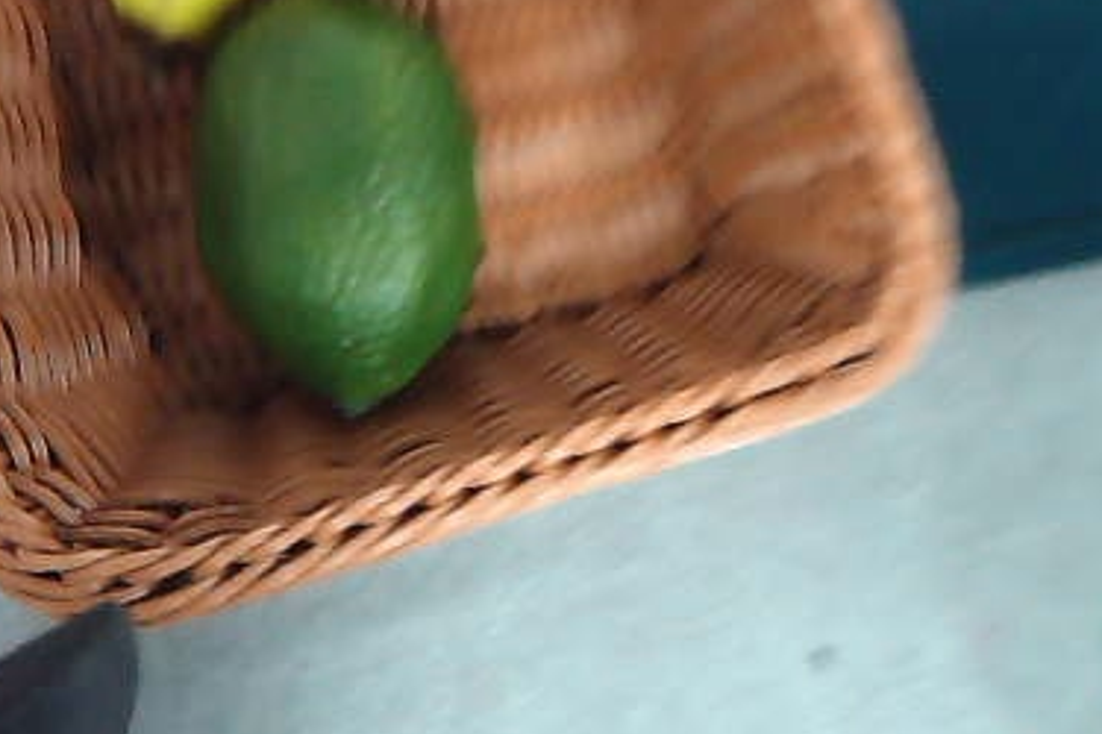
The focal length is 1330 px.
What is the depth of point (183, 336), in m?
0.290
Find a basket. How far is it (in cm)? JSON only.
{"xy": [821, 192], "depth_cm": 28.1}
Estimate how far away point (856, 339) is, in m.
0.262
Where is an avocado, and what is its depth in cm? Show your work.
Pixel: (339, 192)
Edges: (199, 211), (477, 187)
Size in pixels = √((477 − 199)² + (211 − 187)²) = 279 px
Actual size ≈ 5.4 cm
Distance = focal length × actual size / size in pixels = 1330 × 5.4 / 279 = 25.7 cm
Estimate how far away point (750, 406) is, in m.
0.258
